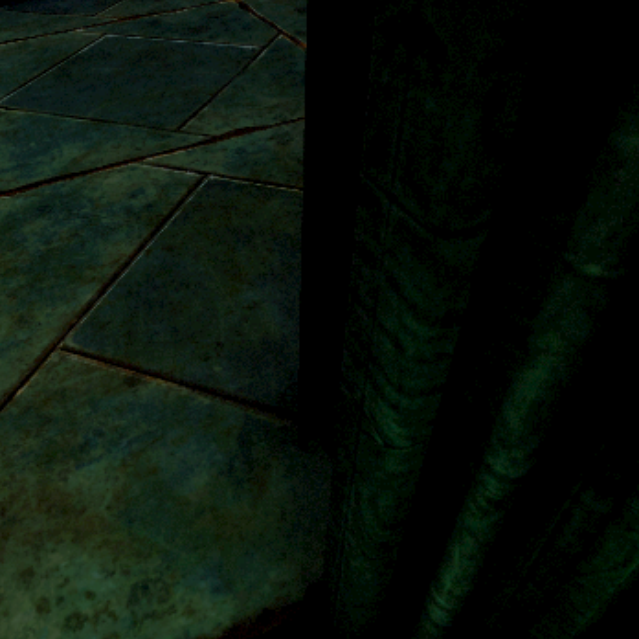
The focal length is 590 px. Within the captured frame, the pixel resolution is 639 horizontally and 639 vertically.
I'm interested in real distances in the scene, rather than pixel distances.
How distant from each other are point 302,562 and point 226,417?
857mm

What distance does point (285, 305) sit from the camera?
3.92m

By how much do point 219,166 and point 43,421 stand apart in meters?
2.84

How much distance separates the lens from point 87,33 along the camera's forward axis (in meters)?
7.50

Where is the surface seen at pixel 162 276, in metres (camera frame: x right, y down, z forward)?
(-1.13, -0.31, 4.07)

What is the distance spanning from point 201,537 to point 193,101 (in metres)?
4.72

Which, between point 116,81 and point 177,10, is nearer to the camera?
point 116,81

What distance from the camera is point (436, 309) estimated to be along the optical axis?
103cm

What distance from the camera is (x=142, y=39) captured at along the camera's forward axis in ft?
24.1

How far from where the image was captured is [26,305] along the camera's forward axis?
150 inches

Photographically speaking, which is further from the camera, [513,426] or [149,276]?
[149,276]

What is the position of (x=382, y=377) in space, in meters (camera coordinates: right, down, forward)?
(0.12, 0.11, 1.23)

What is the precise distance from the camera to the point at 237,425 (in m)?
3.26

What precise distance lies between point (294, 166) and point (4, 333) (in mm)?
2809

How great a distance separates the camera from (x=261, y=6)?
8.25 meters

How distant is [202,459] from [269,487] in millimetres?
375

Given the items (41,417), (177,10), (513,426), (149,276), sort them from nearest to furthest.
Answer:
(513,426) < (41,417) < (149,276) < (177,10)

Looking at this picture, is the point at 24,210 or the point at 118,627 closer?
the point at 118,627

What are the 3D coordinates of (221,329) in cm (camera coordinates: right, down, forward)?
(-64, 6, 374)

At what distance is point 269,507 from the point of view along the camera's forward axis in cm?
295

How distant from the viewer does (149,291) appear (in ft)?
13.0

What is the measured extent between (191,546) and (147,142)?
13.0ft

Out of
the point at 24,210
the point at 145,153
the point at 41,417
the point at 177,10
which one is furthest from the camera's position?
the point at 177,10
